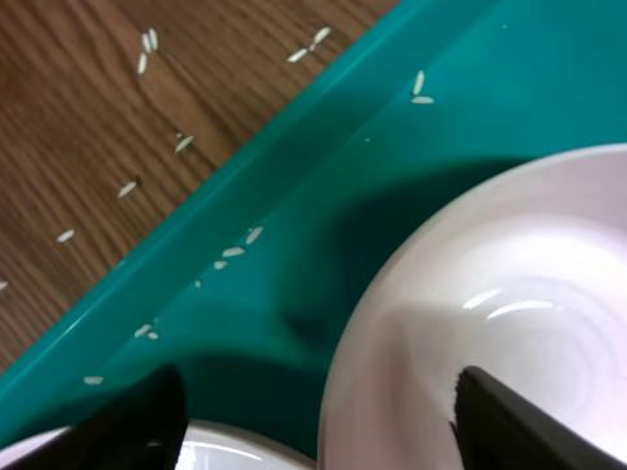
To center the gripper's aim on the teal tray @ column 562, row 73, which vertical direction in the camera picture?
up
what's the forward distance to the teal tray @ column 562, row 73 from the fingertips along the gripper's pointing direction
6.2 centimetres
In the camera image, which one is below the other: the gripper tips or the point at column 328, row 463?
the point at column 328, row 463
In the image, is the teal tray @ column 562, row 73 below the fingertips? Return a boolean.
false
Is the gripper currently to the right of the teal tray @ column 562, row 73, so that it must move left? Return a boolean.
false
